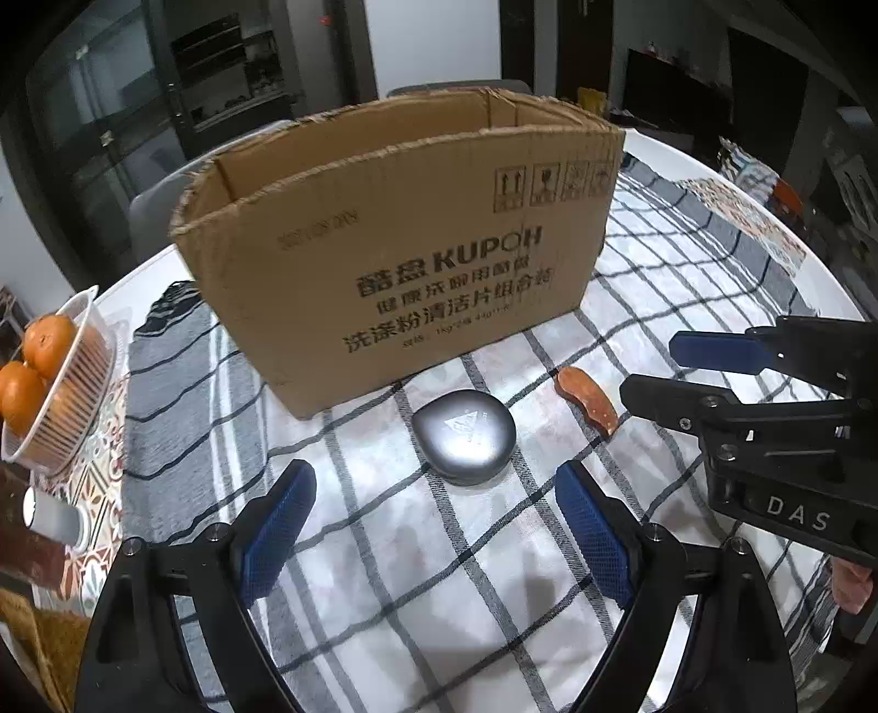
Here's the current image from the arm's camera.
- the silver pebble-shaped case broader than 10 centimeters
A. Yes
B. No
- B. No
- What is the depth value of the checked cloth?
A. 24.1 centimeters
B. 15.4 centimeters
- B. 15.4 centimeters
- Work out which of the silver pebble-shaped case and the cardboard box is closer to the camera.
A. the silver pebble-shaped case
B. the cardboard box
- B. the cardboard box
